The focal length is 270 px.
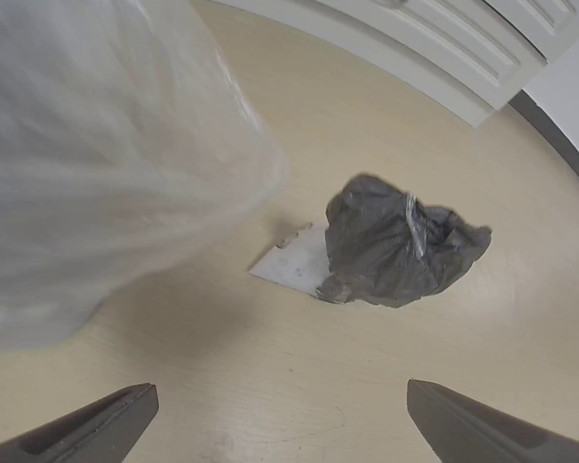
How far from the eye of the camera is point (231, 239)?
0.284m

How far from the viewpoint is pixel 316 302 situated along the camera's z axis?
0.283m

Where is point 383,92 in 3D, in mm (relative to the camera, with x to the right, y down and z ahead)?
(201, -299, 542)

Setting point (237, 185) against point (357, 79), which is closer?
point (237, 185)

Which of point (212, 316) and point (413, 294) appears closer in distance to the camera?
point (413, 294)

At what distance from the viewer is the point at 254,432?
0.680ft

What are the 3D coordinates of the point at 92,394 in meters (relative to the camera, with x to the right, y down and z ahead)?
(-0.169, 0.138, 0.176)

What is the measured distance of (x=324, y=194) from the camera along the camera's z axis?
1.157ft

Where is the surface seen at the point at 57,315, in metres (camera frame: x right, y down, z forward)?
(-0.211, 0.073, 0.192)

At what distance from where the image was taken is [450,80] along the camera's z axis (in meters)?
0.563

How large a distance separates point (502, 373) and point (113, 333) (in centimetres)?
52.3

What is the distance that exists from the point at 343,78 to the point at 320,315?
46.5cm

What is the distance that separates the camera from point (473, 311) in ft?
1.170

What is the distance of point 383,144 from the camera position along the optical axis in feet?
1.475

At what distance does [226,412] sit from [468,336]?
337 mm

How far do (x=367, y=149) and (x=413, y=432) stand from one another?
400 mm

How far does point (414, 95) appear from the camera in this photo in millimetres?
592

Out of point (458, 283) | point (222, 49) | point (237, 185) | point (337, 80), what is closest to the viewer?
point (237, 185)

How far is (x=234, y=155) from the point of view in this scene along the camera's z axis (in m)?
0.334

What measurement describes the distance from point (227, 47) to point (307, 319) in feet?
1.576

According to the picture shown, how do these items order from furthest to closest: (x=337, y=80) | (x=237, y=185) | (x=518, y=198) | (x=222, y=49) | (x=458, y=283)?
(x=518, y=198), (x=337, y=80), (x=222, y=49), (x=458, y=283), (x=237, y=185)

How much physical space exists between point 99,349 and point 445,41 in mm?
785

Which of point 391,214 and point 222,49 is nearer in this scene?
point 391,214
